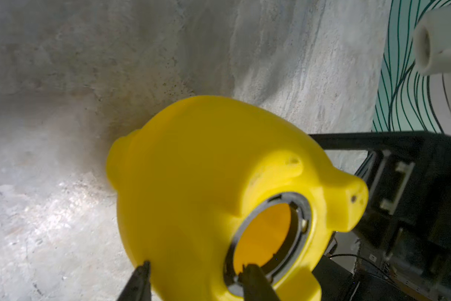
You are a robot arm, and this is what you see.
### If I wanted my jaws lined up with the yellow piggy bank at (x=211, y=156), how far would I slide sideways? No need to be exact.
Close to 6 mm right.

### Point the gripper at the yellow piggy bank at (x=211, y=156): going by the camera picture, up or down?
It has to go up to point at the yellow piggy bank at (x=211, y=156).

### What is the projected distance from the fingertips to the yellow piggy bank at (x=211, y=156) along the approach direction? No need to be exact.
That'd be 18 mm.

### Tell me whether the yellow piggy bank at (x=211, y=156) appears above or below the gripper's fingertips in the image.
In the image, the yellow piggy bank at (x=211, y=156) is above the gripper's fingertips.

